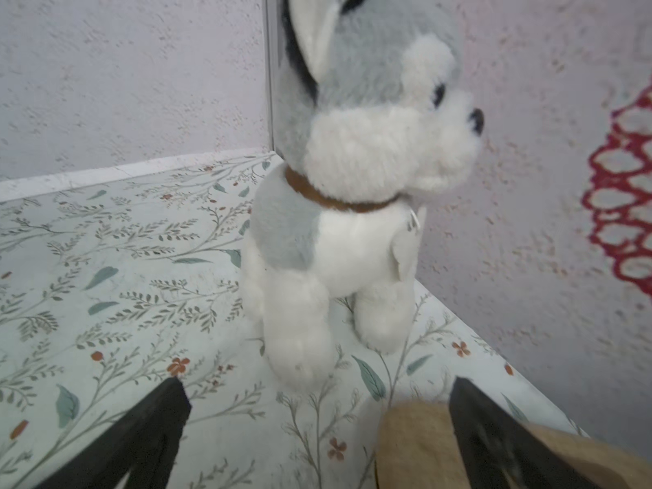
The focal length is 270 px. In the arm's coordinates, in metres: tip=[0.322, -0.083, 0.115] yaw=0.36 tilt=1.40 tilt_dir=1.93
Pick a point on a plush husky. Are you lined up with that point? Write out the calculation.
Plush husky: pixel (352, 190)
Spot straight below the gripper: below the picture
Gap right in the picture: about 0.015 m
Gap up in the picture: about 0.077 m
Picture right, in the arm's axes = (cos(yaw), sin(yaw)) = (cos(0.36), sin(0.36)) = (0.936, 0.352)
Picture up, in the arm's axes = (-sin(yaw), cos(yaw)) = (-0.352, 0.936)
Move = gap right * picture right + gap up * picture up = 0.015 * (0.936, 0.352) + 0.077 * (-0.352, 0.936) = (-0.013, 0.077) m
New position = tip + move = (0.322, -0.083) + (-0.013, 0.077) = (0.309, -0.006) m
Length of the move = sqrt((-0.013)^2 + 0.077^2) = 0.078 m
Lined up (within 0.02 m)? 0.078 >= 0.02, so no
